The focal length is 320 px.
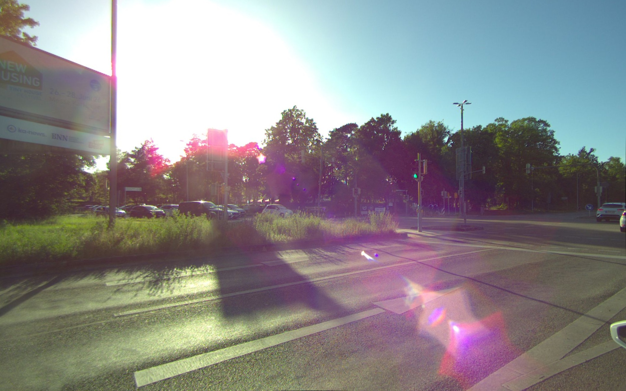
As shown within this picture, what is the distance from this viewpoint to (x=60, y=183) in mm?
22953

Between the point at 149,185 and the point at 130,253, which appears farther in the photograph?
the point at 149,185

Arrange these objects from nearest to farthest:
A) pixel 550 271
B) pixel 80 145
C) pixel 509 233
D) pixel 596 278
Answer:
pixel 596 278 → pixel 550 271 → pixel 80 145 → pixel 509 233

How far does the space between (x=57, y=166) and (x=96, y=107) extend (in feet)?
61.3

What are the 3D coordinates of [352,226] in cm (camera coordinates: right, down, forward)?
(139, 103, 1211)

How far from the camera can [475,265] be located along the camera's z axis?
23.1ft

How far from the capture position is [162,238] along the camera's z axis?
7776 mm

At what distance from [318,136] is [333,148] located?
1279 cm

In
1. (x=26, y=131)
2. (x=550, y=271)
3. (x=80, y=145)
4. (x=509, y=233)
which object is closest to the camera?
(x=550, y=271)

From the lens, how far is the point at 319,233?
10639 mm

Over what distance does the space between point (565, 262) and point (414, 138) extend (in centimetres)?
5269

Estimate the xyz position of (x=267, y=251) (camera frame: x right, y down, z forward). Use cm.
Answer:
(-125, 135, 843)

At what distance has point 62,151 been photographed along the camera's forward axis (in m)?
8.79

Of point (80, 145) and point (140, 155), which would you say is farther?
point (140, 155)

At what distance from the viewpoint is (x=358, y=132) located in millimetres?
64729

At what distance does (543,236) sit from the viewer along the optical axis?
12.4 metres

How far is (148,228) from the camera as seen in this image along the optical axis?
887 cm

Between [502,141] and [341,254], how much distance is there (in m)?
74.6

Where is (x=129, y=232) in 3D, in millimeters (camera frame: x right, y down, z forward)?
(-4868, 873, 8424)

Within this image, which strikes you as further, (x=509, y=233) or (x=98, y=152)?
(x=509, y=233)

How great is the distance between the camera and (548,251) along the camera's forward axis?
8.99 m

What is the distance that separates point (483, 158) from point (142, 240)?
66.1 metres

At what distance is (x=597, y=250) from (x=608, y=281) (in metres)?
4.21
